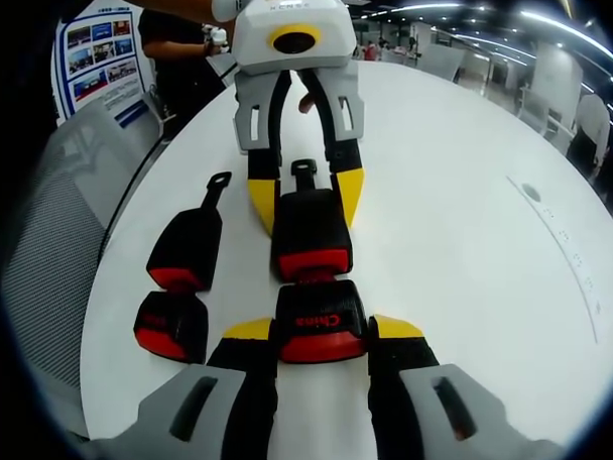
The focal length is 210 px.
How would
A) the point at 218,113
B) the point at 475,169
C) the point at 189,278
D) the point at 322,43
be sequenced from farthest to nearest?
the point at 218,113
the point at 475,169
the point at 189,278
the point at 322,43

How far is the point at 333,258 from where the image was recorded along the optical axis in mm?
131

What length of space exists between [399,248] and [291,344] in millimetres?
111

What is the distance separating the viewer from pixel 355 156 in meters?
0.153

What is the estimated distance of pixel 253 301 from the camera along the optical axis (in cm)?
14.1

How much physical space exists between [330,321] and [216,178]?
21.9 cm

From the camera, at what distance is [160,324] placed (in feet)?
0.326

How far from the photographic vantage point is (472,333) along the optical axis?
10.4cm

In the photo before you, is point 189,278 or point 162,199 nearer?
point 189,278

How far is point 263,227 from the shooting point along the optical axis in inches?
7.30

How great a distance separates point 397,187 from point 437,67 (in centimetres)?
150.5

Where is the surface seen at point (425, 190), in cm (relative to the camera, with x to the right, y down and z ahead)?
(12.9, -4.3, 20.2)

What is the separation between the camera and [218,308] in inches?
5.44

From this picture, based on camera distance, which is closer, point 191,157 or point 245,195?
point 245,195

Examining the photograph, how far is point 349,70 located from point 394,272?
6.07 inches

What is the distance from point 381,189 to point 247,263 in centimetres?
14.8

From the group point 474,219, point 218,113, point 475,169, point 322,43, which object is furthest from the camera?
point 218,113

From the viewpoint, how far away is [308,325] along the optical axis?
0.339ft

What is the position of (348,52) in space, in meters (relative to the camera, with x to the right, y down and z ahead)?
(0.025, -0.110, 0.097)

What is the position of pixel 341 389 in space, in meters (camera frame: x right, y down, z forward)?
(0.019, 0.093, 0.098)

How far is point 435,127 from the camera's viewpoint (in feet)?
1.042

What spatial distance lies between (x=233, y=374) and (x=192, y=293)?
95 millimetres

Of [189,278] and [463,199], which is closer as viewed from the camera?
[189,278]
